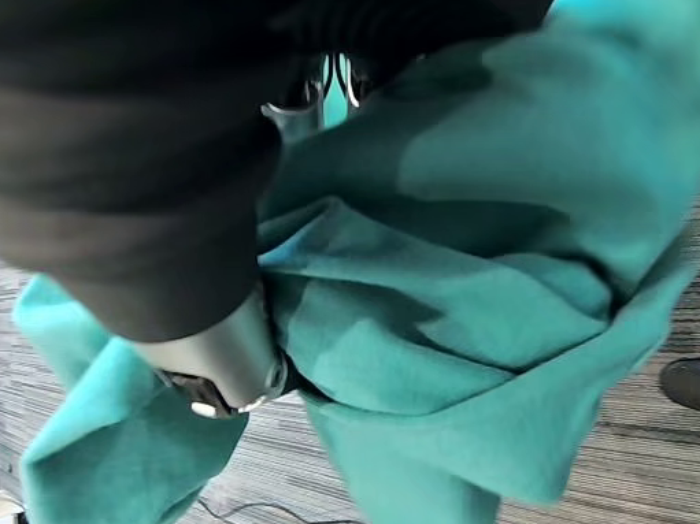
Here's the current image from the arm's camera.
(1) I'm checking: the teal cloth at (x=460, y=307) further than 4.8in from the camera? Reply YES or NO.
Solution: NO.
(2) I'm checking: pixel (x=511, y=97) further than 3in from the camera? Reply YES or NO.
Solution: YES.
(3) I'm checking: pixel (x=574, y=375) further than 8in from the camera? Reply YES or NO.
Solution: NO.
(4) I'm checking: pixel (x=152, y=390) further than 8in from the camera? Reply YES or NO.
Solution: NO.
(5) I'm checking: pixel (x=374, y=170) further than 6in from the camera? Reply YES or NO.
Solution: NO.
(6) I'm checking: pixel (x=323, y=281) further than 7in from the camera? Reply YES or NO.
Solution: NO.
